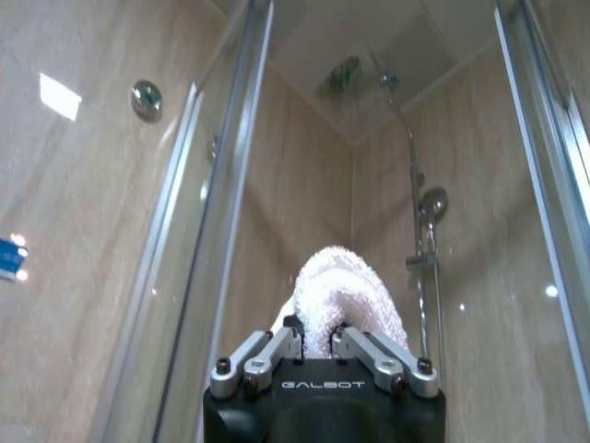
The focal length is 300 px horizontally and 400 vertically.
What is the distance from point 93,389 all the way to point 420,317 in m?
0.930

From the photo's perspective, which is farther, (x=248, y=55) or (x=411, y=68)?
(x=411, y=68)

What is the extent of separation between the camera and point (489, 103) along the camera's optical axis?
39.49 inches

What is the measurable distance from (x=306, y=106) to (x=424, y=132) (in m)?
0.545

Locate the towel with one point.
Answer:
(348, 289)

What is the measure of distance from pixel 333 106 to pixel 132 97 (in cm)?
83.6

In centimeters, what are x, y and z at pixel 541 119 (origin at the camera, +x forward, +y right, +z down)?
(54.3, 44.0, -14.6)

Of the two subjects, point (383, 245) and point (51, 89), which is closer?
point (51, 89)

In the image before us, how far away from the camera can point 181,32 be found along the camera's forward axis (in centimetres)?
112.5

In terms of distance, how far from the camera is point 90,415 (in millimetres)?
685

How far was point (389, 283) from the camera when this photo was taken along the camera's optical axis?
3.605ft

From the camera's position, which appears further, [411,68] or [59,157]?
[411,68]

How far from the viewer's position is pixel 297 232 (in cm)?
120.1

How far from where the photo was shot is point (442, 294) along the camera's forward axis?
946 mm

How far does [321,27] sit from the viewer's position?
1109 mm

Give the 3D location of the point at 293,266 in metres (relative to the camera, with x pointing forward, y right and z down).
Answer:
(1.141, -0.024, 0.114)

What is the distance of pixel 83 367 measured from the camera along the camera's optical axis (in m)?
0.700

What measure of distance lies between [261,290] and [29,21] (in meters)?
0.872
